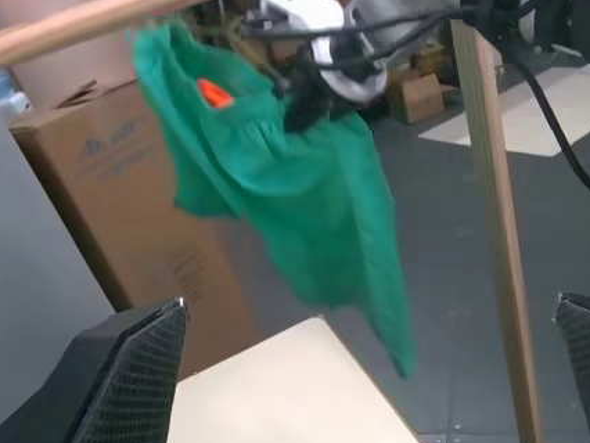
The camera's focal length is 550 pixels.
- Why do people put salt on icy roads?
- To melt the ice
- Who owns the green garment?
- I can't tell who owns it from a photo.
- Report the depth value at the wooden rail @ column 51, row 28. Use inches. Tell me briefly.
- The depth of the wooden rail @ column 51, row 28 is 15.4 inches.
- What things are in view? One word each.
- Shorts, boxes, rails, cables, floor
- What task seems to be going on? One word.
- Hanging
